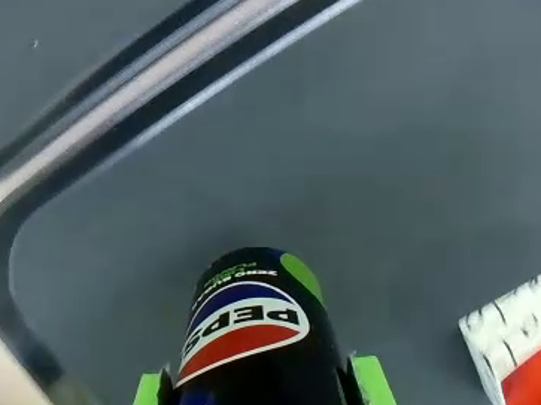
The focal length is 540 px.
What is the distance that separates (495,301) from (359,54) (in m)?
0.144

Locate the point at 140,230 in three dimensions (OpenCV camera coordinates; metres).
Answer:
(-0.062, 0.013, 0.251)

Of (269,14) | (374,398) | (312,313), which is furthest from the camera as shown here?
(269,14)

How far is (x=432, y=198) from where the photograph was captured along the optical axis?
0.824 feet

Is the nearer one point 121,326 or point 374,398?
point 374,398

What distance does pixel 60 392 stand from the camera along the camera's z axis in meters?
0.270

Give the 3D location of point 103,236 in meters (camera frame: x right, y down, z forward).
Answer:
(-0.081, 0.016, 0.251)

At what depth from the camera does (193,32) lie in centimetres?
23.1

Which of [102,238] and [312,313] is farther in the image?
[102,238]

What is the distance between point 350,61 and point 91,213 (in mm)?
141

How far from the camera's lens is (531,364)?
0.217 m

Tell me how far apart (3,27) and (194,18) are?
0.093 meters

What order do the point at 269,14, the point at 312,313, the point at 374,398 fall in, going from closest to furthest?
the point at 374,398, the point at 312,313, the point at 269,14

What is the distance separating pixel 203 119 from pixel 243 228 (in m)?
0.054

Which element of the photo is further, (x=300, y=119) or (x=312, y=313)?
(x=300, y=119)

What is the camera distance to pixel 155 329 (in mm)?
263

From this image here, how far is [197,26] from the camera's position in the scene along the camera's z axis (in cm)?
23.0

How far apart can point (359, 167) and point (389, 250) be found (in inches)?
1.73

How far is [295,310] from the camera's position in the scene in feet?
0.491

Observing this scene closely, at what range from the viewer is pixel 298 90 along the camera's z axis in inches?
9.38

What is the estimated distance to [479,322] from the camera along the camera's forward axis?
0.258 metres

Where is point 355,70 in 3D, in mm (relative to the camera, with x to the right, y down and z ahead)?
(38, -60, 237)

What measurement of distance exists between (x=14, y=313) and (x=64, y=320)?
0.029 m
